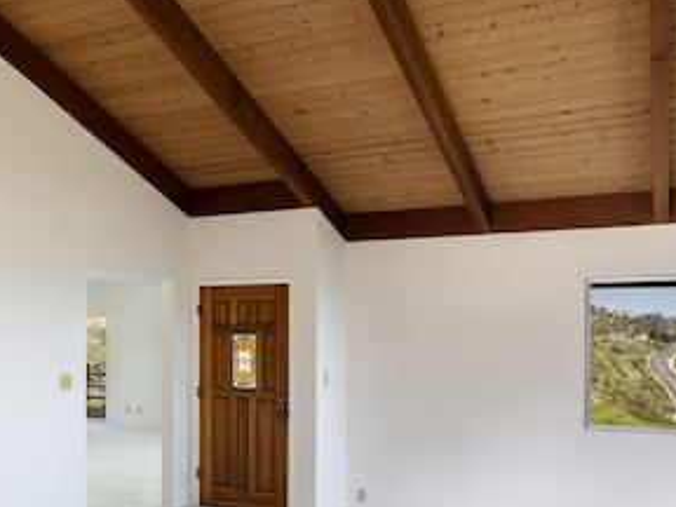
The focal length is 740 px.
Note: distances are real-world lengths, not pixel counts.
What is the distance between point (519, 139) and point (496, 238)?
3.70ft

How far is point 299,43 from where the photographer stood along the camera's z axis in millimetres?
4727

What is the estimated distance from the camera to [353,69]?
16.1ft

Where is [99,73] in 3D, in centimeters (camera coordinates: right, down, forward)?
(-172, -128, 527)

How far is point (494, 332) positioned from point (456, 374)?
0.48 metres

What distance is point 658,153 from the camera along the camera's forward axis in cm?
506

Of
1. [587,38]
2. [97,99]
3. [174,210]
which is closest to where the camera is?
[587,38]

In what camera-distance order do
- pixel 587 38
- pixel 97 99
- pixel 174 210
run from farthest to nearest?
pixel 174 210 → pixel 97 99 → pixel 587 38

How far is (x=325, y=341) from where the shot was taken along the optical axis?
6404 millimetres

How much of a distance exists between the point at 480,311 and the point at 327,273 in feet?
4.34

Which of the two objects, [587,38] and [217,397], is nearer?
[587,38]

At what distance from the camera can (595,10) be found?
4223 millimetres

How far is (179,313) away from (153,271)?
569mm

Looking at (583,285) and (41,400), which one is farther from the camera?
(583,285)

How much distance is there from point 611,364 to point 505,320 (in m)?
0.87

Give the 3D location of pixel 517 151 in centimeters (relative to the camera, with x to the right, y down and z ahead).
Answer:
(128, -73, 556)

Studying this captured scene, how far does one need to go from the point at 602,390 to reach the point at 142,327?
26.4ft

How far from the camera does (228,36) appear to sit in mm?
4751

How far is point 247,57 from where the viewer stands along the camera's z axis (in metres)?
4.93

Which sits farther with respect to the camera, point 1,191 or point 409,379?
point 409,379

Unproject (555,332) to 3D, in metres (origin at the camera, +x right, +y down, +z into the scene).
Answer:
(1.72, 0.64, 6.09)

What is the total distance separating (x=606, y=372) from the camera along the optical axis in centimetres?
603

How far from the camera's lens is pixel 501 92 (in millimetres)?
4956
